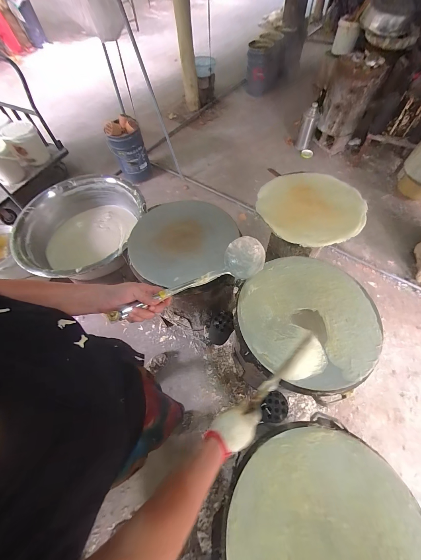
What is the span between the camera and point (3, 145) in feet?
5.839

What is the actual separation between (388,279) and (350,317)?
129.5 centimetres

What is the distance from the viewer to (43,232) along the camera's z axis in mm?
1076

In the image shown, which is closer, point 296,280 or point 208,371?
point 296,280

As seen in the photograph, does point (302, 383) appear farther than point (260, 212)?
No

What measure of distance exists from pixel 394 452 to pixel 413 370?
0.461m

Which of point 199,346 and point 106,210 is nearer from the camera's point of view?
point 106,210

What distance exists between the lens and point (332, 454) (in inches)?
19.59

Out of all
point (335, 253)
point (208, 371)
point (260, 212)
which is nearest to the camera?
point (260, 212)

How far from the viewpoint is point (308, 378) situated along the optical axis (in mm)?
573

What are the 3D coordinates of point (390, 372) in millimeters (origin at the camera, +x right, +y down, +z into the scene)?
(1062, 547, 1357)

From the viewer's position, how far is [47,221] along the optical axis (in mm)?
1041

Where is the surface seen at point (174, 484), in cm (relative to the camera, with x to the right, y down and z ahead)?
(-6.0, 34.5, 38.6)

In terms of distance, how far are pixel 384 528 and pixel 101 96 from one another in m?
3.120

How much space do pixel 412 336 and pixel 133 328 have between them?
68.72 inches

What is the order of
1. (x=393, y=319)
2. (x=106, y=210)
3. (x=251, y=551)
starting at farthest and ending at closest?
(x=393, y=319)
(x=106, y=210)
(x=251, y=551)

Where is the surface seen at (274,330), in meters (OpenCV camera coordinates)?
(0.176, 0.138, 0.628)

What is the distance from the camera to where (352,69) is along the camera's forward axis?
195.6 cm

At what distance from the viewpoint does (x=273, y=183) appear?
92.7 cm

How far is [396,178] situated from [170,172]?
7.033ft

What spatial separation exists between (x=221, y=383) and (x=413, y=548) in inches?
36.55

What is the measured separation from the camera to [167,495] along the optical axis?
14.64 inches

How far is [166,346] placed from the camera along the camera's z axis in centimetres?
144.3
